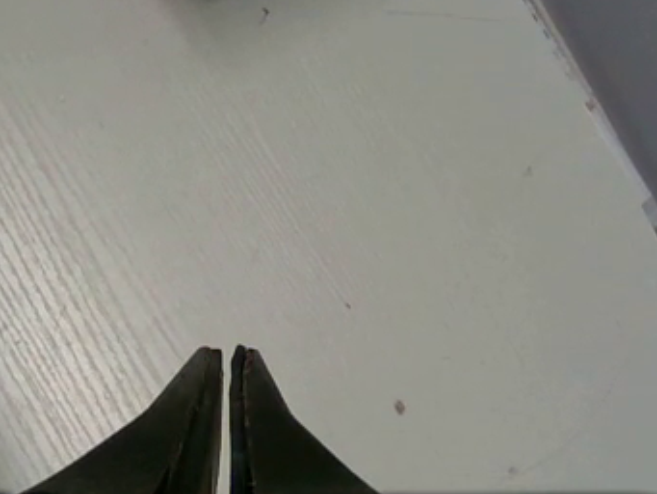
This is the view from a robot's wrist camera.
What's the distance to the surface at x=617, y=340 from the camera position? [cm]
44.6cm
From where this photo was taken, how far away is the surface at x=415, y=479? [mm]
363mm
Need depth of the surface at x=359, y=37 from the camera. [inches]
16.1in
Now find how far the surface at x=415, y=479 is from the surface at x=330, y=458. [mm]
285mm
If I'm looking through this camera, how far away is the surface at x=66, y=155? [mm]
320mm
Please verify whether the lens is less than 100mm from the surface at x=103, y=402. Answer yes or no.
no
